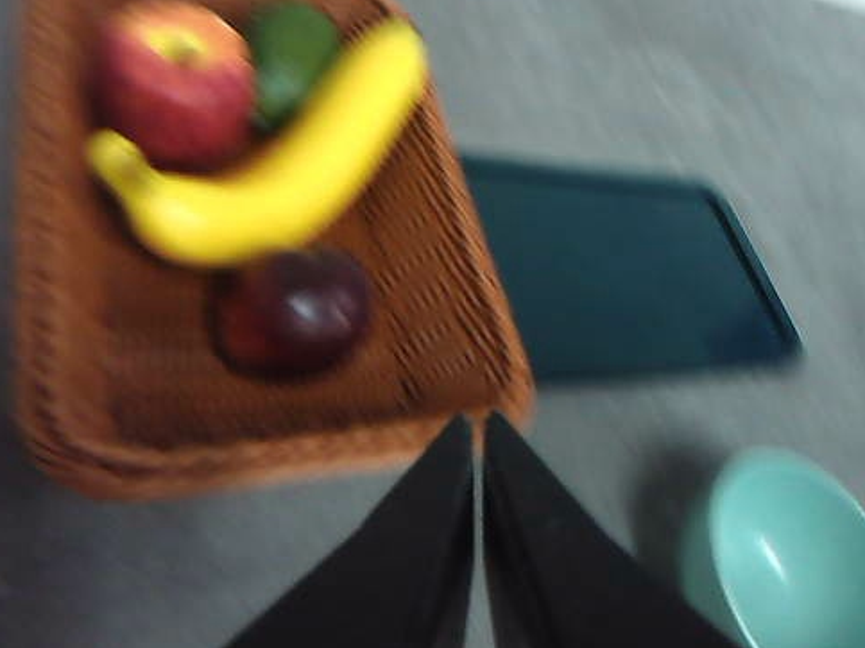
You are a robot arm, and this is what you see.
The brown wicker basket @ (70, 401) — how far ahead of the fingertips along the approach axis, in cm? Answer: 12.6 centimeters
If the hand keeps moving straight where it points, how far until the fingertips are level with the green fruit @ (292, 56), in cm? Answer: 30.4 centimeters
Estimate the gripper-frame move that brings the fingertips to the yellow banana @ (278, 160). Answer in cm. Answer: 9.3 centimeters left, 2.4 centimeters down, 25.9 centimeters forward
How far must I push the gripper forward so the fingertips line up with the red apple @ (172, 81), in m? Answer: 0.239 meters
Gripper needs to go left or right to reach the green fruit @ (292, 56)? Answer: left
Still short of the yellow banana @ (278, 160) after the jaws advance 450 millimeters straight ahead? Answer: nope
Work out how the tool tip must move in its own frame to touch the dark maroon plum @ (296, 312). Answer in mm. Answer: 71 millimeters left, 64 millimeters down, 179 millimeters forward
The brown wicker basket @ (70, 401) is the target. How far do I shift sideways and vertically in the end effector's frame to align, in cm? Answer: 13.4 centimeters left, 7.1 centimeters down
